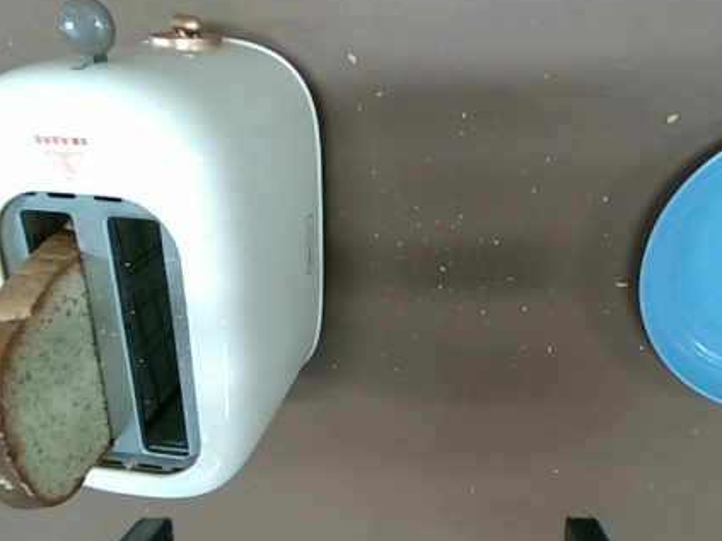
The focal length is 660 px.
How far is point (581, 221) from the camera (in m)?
0.426
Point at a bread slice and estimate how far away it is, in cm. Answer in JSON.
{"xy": [26, 386], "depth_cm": 26.5}
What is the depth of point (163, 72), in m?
0.292
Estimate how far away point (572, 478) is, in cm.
50.9
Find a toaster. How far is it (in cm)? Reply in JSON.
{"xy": [171, 145], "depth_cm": 27.2}
